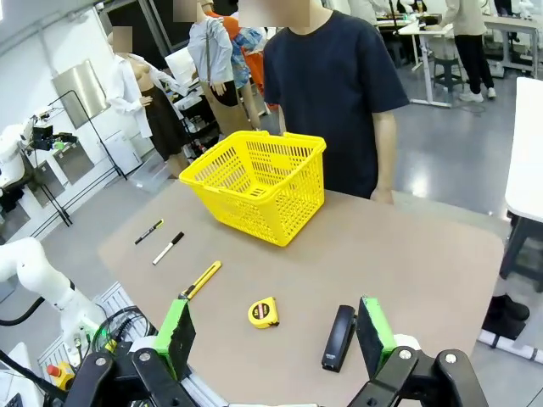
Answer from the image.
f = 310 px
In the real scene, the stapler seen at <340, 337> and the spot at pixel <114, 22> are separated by 176.6 inches, point to point.
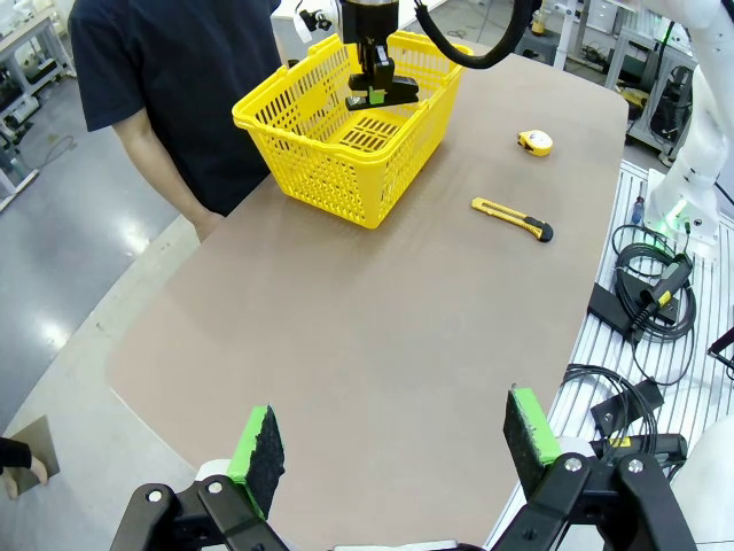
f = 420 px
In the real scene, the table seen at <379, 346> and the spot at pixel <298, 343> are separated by 4.3 inches, point to point.
